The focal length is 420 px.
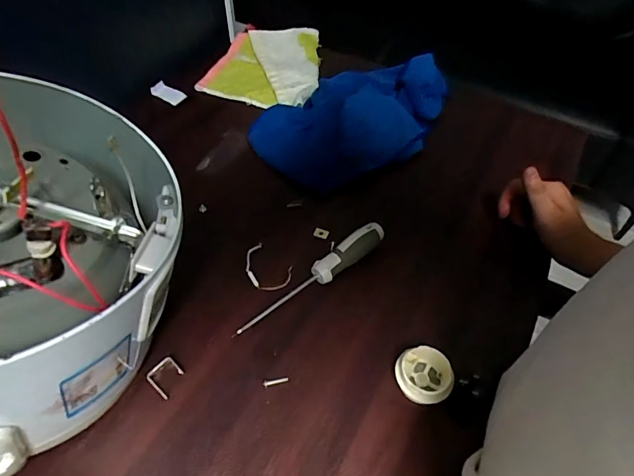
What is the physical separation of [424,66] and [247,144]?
0.322m

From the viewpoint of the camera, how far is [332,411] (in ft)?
1.125

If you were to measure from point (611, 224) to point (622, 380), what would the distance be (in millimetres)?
1672

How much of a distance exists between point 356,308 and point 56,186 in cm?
26.8

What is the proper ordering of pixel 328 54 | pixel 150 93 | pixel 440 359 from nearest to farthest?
1. pixel 440 359
2. pixel 150 93
3. pixel 328 54

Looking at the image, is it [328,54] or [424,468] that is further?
[328,54]

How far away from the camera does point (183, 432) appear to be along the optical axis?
0.326 meters

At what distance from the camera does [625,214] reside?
1.491 m

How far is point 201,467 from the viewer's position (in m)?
0.312

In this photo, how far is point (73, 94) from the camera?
296 millimetres

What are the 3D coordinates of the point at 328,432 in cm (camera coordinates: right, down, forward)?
(0.9, 15.3, 33.2)

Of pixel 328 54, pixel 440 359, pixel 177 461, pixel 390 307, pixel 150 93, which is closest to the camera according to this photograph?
pixel 177 461

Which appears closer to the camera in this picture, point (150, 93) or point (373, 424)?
point (373, 424)

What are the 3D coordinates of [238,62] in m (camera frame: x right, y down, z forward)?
(-0.131, -0.293, 0.701)

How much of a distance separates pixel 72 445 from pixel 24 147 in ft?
0.714

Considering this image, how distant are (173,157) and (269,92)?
0.578ft

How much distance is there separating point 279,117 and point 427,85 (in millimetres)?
253

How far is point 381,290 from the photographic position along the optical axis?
42.6cm

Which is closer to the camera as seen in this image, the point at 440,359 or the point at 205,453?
the point at 205,453

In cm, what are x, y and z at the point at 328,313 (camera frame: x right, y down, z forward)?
(1.1, 7.2, 40.3)

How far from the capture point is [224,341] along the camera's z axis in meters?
0.375

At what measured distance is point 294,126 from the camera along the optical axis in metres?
0.560

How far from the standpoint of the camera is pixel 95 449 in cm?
31.8
